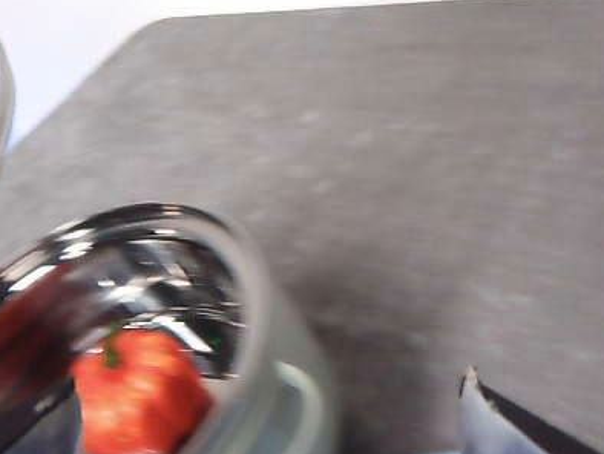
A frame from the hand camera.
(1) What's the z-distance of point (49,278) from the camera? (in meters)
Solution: 0.450
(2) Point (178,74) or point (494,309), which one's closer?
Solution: point (494,309)
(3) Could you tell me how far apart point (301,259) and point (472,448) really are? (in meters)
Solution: 0.442
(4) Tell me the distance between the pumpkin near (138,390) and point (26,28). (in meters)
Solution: 0.932
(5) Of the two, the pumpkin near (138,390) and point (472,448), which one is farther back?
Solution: pumpkin near (138,390)
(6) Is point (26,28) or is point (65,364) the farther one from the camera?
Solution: point (26,28)
